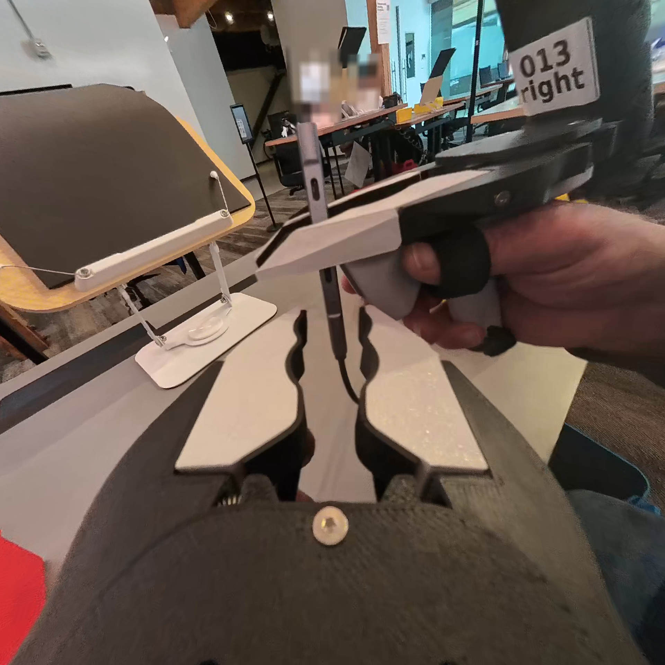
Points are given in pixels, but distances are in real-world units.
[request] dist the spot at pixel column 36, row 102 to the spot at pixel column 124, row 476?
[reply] 25.6 in
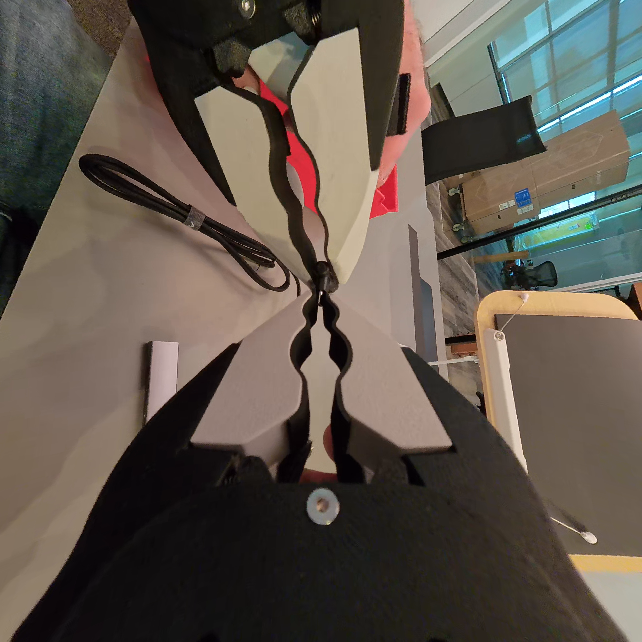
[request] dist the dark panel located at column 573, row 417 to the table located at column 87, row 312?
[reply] 20.9 in
